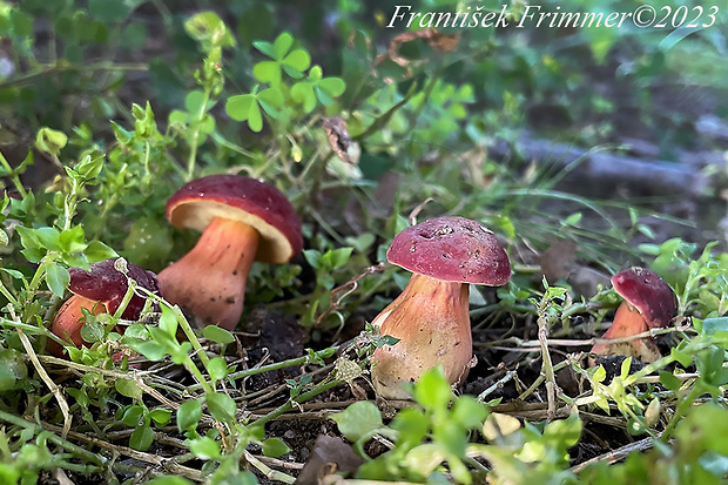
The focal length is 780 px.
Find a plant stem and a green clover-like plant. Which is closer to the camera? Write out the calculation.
Plant stem: at (275, 366), depth ~ 19.5 cm
Green clover-like plant: at (317, 89), depth ~ 25.9 cm
Depths: 19.5 < 25.9
Closer: plant stem
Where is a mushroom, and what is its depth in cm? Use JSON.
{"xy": [435, 300], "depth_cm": 22.1}
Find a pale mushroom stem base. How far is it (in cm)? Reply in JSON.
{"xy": [423, 335], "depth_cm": 21.7}
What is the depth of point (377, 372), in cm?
21.5
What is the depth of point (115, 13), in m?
0.316
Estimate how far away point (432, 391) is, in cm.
14.1
